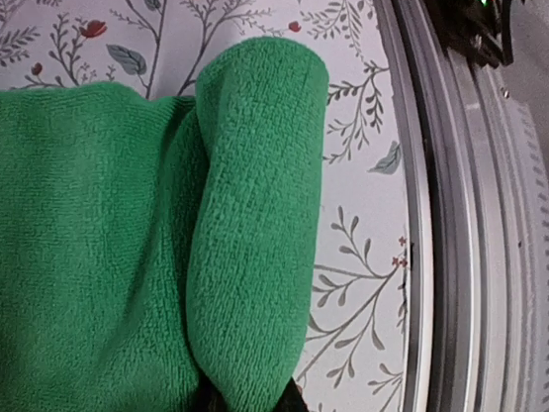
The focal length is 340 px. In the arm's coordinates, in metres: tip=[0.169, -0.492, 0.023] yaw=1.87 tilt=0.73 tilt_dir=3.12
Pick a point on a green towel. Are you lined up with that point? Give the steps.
Green towel: pixel (126, 238)
Going straight down, the gripper lands at: (233, 375)
Error right in the image ≈ -0.038 m
Error up in the image ≈ 0.046 m
Image right, in the arm's axes = (cos(yaw), sin(yaw)) = (cos(1.87), sin(1.87)) = (-0.295, 0.956)
Image up, in the arm's axes = (-sin(yaw), cos(yaw)) = (-0.956, -0.295)
Move = error right × image right + error up × image up = -0.038 × (-0.295, 0.956) + 0.046 × (-0.956, -0.295) = (-0.033, -0.050) m
Target = tip + move = (0.169, -0.492) + (-0.033, -0.050) = (0.136, -0.542) m
Distance to move = √((-0.033)² + (-0.050)²) = 0.060 m
Lined up (within 0.02 m)? 0.060 ≥ 0.02, so no
